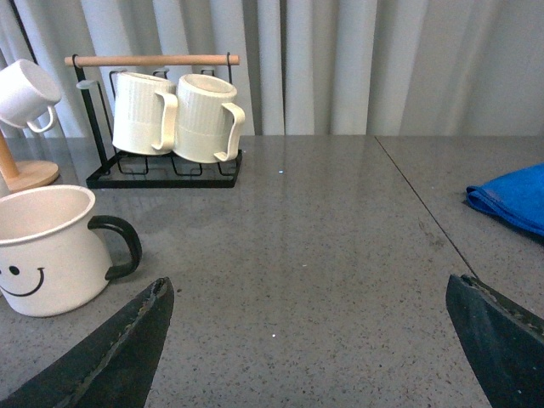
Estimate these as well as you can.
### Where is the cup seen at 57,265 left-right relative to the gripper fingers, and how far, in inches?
7.1 inches left

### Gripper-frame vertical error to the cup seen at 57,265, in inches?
4.1 inches down

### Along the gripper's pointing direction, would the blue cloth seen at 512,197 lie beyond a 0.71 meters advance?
Nope

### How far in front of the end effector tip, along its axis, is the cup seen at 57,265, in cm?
13.3 centimeters

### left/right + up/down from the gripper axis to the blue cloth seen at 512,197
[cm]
29.6 centimeters right / 13.2 centimeters down

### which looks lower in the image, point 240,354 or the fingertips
Point 240,354

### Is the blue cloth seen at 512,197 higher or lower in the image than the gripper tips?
Higher

